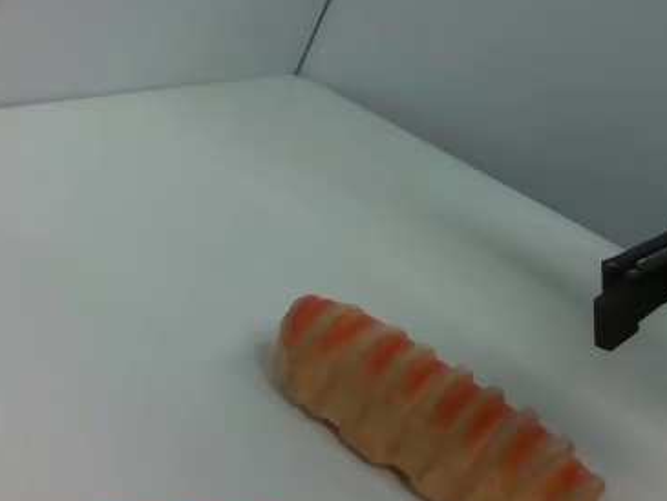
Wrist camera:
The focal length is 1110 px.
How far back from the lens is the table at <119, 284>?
49.7 centimetres
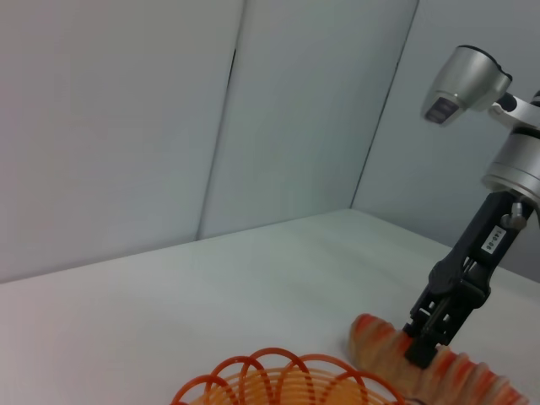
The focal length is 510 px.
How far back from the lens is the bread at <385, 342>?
43.5 centimetres
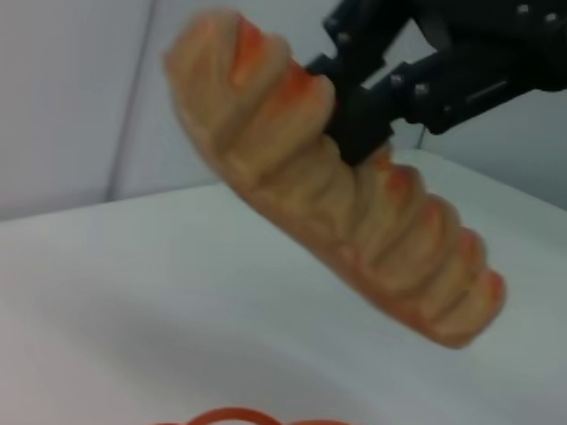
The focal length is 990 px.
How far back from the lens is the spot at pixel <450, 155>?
95.2 centimetres
